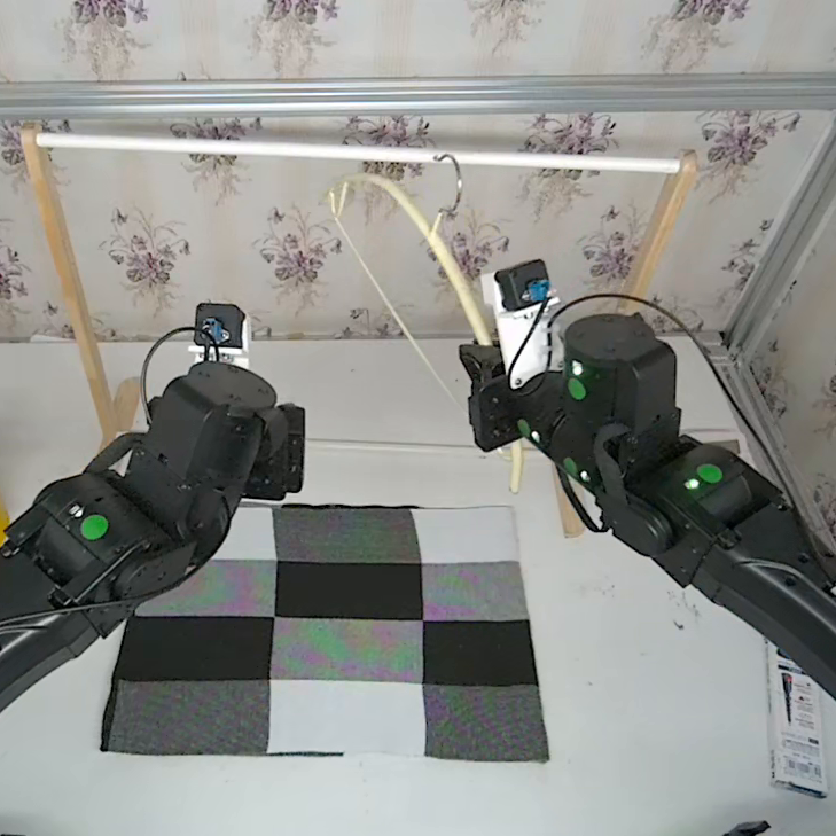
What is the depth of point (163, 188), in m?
1.100
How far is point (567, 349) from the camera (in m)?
0.552
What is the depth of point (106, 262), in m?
1.174
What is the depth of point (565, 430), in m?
0.602
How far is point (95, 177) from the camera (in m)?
1.082
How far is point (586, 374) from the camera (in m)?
0.544
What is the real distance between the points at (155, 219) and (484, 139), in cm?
44.3
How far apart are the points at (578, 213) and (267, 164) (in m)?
0.420
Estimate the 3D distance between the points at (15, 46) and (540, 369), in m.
0.715
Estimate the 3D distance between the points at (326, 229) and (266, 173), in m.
0.119
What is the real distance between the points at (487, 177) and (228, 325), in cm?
62.4
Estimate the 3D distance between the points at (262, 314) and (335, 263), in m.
0.144
